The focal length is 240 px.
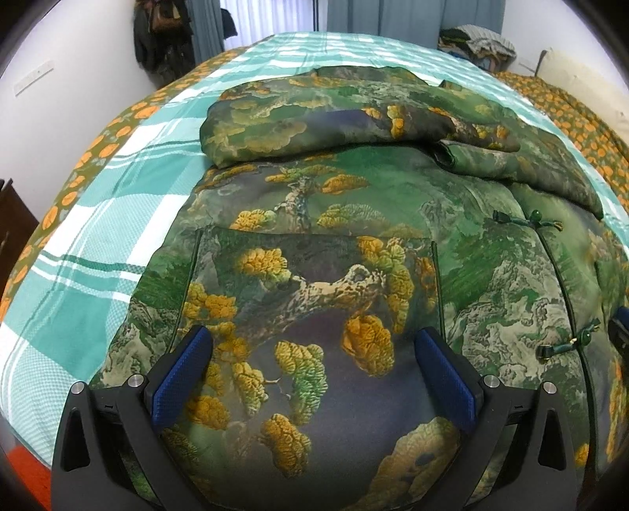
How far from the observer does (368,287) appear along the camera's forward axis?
0.112 metres

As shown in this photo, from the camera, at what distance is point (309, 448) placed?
7.3 cm

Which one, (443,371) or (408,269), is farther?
(408,269)

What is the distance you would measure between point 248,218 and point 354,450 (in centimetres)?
13.0

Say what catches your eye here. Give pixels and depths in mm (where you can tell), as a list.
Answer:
- bed [98,220]
- jacket [354,220]: 133 mm

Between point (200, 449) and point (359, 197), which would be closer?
point (200, 449)

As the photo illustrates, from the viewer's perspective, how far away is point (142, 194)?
18.6 cm

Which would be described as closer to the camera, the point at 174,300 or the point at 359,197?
the point at 174,300

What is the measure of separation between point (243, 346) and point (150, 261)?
79 millimetres

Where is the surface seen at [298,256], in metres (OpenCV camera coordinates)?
(-0.007, -0.002, 0.122)

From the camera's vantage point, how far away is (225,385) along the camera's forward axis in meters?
0.088

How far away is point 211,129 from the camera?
0.627 ft

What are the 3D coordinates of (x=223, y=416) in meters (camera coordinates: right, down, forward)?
(-0.036, 0.063, 0.080)

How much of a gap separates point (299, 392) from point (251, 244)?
78 mm

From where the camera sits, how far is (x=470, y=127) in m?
0.174

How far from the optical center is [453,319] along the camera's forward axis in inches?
4.00

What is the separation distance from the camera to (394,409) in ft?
0.265

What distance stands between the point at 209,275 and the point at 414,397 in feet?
0.370
